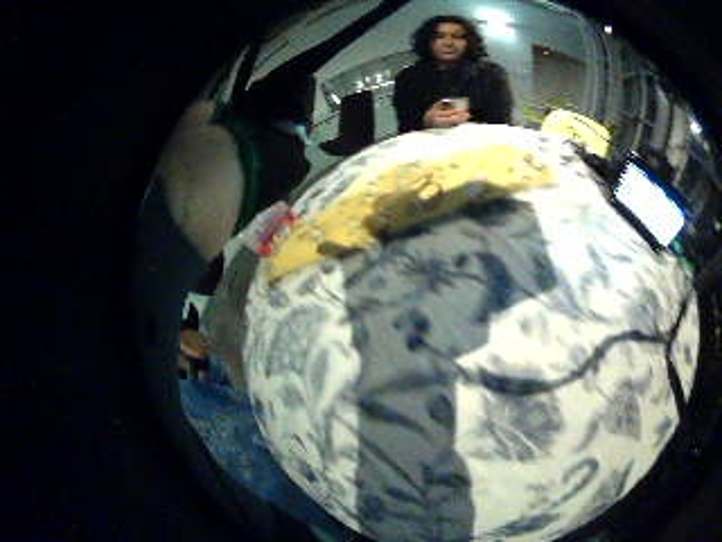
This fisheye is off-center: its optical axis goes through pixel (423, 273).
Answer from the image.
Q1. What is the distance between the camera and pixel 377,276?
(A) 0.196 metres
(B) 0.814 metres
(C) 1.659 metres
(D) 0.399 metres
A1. A

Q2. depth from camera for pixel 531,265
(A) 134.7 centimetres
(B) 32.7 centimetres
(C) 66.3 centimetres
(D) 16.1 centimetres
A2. D

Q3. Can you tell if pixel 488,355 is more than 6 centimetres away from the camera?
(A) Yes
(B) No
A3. A

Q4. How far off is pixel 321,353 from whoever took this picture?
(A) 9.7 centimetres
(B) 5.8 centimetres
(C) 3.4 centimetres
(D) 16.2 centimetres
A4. D

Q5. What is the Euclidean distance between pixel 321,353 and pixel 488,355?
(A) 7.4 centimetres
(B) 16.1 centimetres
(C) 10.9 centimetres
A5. B

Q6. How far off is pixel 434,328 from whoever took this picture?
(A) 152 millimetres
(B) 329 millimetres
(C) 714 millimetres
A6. A

